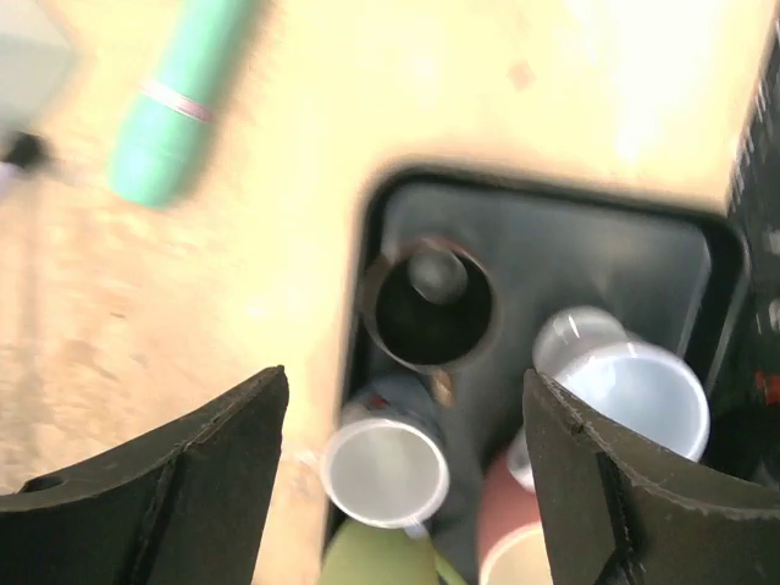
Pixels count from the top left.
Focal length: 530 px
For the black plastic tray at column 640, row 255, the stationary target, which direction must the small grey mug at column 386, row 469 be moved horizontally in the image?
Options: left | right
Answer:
right
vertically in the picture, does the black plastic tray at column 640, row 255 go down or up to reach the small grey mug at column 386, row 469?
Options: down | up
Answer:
down
